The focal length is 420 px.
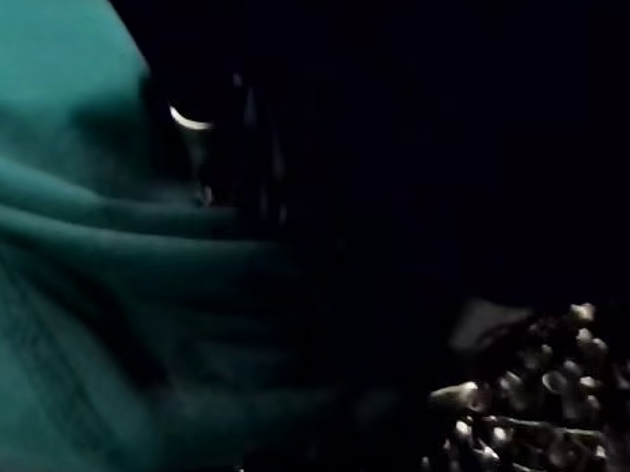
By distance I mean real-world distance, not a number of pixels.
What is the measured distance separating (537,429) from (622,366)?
0.70 inches

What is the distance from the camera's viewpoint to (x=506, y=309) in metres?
0.072

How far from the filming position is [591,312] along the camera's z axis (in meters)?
0.062

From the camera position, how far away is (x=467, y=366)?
7.9cm

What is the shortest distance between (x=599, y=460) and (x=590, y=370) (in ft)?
0.042

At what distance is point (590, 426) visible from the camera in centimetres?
5.9

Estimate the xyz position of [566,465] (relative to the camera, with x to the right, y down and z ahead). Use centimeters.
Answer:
(3.9, 3.6, 6.1)

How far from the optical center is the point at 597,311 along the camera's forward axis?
0.062 metres

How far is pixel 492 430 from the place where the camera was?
0.238 ft

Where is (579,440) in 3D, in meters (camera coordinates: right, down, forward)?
(0.040, 0.031, 0.060)

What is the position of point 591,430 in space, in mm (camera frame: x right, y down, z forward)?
(42, 29, 59)

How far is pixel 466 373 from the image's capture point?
8.0cm

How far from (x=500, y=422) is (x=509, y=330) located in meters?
0.017

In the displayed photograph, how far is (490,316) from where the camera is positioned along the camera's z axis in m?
0.074

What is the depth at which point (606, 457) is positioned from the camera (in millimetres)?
56
